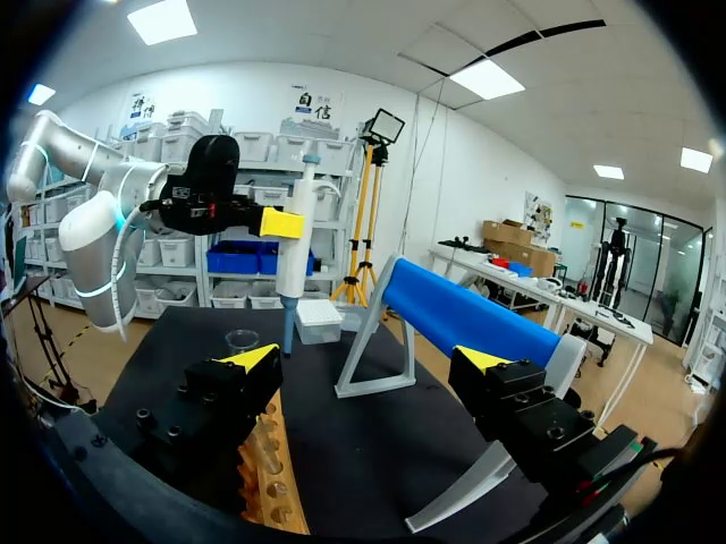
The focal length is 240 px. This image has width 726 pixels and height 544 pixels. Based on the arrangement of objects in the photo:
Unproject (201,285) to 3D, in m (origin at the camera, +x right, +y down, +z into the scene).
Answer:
(-1.322, 0.159, 1.567)

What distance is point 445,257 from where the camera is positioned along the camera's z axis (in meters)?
2.328

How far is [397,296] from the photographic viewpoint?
1.091ft

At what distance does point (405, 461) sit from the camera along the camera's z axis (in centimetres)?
26.1

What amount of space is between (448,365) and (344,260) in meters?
1.209

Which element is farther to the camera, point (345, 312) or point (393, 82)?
point (393, 82)

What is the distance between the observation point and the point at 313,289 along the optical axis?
7.678 feet

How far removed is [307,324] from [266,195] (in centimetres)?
129.9

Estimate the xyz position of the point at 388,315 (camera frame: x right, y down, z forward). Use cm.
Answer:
(22.6, 54.9, 255.7)

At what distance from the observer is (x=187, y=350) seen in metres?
0.410

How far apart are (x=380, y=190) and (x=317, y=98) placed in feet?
4.009

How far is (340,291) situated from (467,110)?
2.774 m

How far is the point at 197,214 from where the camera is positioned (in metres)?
0.201

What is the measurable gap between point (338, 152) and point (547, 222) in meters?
4.328

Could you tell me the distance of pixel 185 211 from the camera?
7.90 inches

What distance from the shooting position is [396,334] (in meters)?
2.182

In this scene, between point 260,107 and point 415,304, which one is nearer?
point 415,304

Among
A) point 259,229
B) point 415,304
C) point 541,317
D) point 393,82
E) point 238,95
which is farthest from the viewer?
point 541,317

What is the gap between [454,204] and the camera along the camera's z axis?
9.444 feet

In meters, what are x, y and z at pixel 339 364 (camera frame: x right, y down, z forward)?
(-0.062, 0.220, 0.496)

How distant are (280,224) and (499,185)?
12.382ft

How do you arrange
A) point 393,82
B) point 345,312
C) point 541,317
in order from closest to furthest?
point 345,312 → point 393,82 → point 541,317

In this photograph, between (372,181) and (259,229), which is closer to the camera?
(259,229)
